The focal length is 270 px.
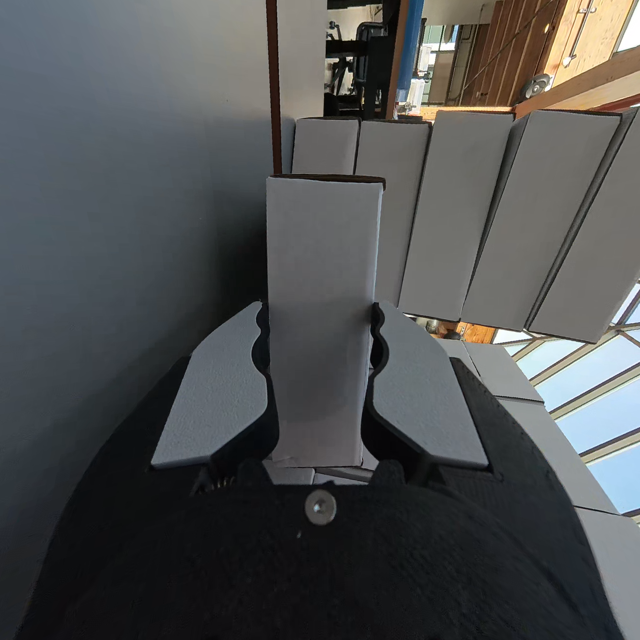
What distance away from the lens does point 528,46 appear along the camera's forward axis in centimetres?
477.5

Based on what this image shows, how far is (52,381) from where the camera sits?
6.9cm

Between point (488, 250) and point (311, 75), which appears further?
point (311, 75)

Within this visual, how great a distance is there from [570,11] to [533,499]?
24.056ft

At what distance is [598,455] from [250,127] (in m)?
5.90

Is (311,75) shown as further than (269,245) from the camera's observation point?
Yes

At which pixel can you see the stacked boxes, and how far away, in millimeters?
[450,207], 206 millimeters

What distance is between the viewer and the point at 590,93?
10.145 feet

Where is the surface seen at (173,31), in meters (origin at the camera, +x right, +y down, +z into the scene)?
(-0.050, -0.099, 0.092)

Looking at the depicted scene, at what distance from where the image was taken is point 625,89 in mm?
2840

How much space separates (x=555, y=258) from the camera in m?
0.20

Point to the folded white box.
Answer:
(320, 294)

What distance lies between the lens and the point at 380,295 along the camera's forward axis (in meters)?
0.24

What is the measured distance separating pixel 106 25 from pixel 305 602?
0.442 ft

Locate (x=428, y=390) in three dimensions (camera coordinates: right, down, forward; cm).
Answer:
(3.2, 2.1, 7.9)

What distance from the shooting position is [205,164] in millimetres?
118

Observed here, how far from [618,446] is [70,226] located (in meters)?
5.88

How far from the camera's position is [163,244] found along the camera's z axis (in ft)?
0.33

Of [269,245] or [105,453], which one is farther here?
[269,245]
